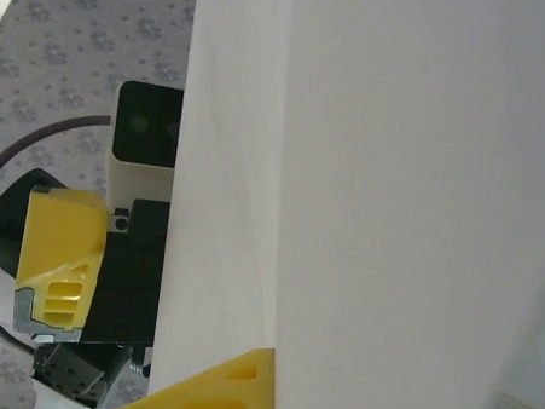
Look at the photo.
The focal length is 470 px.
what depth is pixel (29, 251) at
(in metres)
Approximately 0.160 metres.
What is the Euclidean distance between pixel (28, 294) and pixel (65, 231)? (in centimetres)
roughly 2.8 centimetres
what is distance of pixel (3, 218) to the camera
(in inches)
Estimated at 11.1 inches.
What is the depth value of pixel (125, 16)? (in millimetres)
Approximately 817 millimetres.
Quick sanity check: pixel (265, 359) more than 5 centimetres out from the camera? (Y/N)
Y.
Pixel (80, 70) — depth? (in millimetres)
It's about 807 millimetres away.
